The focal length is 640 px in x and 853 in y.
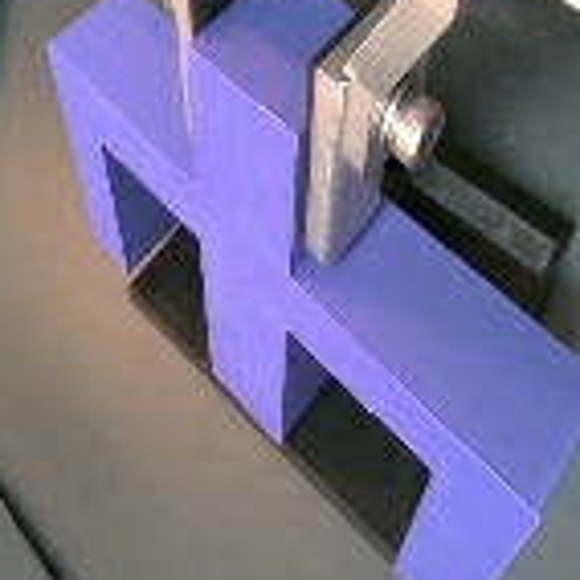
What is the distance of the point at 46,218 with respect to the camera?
0.996ft

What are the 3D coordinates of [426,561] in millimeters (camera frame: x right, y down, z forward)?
(36, 54, 171)

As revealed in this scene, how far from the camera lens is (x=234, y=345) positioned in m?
0.192

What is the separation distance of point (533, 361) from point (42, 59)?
0.247 metres

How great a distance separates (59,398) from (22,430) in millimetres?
35

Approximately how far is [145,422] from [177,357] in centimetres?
3.2

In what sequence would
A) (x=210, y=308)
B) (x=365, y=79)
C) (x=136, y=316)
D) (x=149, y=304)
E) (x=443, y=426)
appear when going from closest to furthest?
(x=365, y=79) → (x=443, y=426) → (x=210, y=308) → (x=149, y=304) → (x=136, y=316)

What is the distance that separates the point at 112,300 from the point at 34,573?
4.79 inches

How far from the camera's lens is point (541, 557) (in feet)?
0.683

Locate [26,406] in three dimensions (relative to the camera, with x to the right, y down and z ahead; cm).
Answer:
(-13.9, 4.6, 32.5)

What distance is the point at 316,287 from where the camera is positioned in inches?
5.86

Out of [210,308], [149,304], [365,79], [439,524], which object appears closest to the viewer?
[365,79]

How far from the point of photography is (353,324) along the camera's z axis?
14.4 cm

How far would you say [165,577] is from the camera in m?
0.288

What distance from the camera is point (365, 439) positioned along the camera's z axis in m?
0.207

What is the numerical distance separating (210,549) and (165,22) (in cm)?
16.8

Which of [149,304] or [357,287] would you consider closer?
[357,287]

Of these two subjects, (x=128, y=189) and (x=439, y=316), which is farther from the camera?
(x=128, y=189)

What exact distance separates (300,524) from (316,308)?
122 mm

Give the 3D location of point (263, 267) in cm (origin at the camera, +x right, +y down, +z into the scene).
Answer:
(-0.7, -0.4, 15.7)

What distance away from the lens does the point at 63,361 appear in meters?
0.308

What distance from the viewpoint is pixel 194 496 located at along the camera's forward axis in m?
0.275
